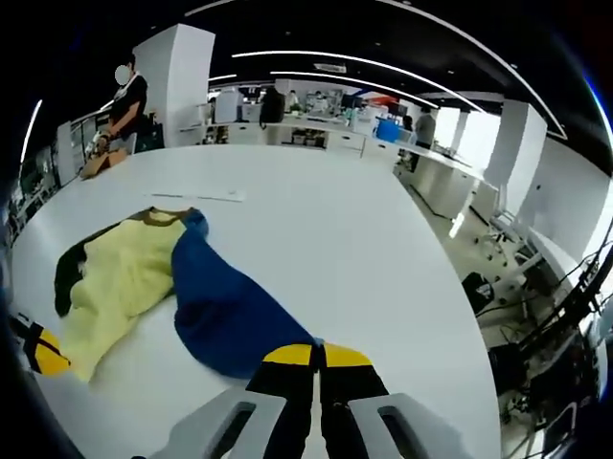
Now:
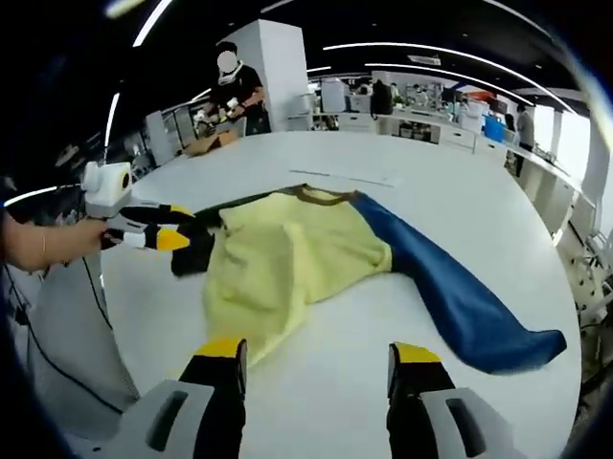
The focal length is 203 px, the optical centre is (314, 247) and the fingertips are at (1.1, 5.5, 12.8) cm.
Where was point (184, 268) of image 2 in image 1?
[61, 305]
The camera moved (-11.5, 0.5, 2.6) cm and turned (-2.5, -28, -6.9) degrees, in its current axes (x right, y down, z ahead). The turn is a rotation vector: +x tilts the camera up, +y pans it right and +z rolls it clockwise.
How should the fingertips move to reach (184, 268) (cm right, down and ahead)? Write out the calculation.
Same point in image 1: (61, 305)
Lens distortion: too large to triangulate
Depth ≈ 27.4 cm
Right of the camera ≈ -20.7 cm
Down from the camera ≈ 3.3 cm
From the fingertips = (right, down, depth) - fingertips = (-20.7, 3.3, 27.4) - (1.1, 5.5, 12.8) = (-21.8, -2.2, 14.6) cm
Between the fingers? no
